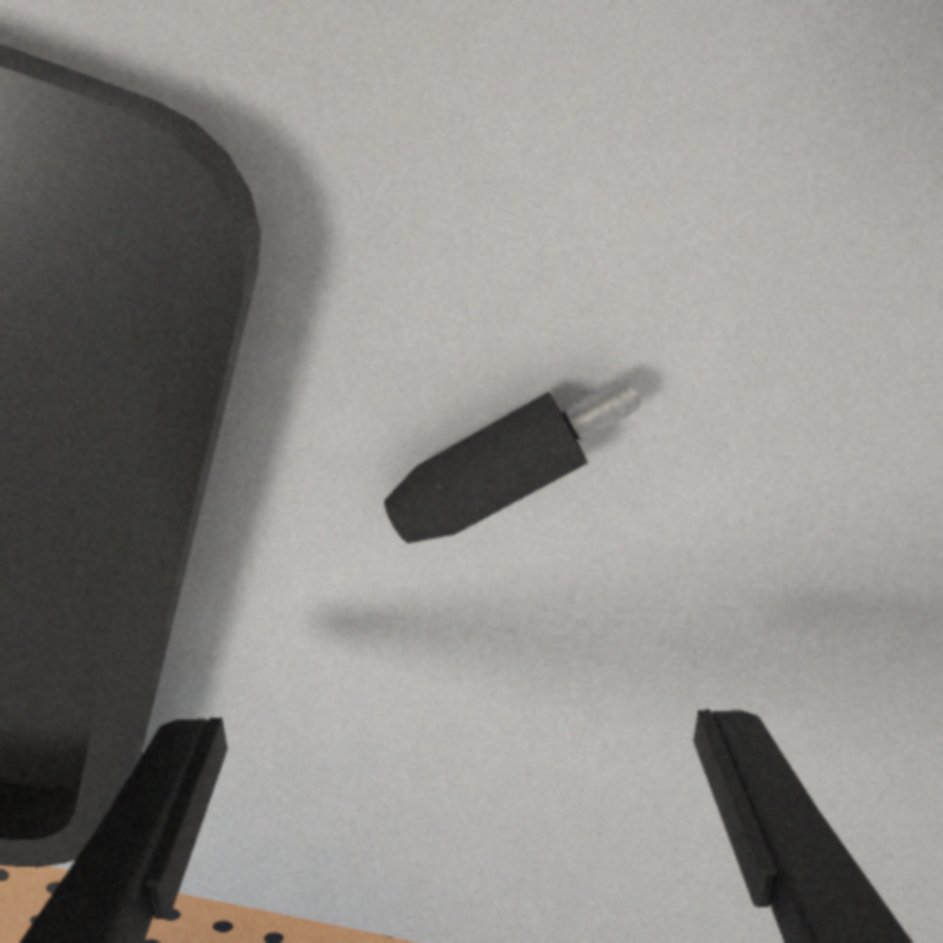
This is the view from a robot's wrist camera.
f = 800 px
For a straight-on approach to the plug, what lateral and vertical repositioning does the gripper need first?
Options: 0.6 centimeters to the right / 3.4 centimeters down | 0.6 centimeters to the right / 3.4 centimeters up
0.6 centimeters to the right / 3.4 centimeters up
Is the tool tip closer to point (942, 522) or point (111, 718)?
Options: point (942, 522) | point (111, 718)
point (111, 718)
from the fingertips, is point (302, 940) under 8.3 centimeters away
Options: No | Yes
No
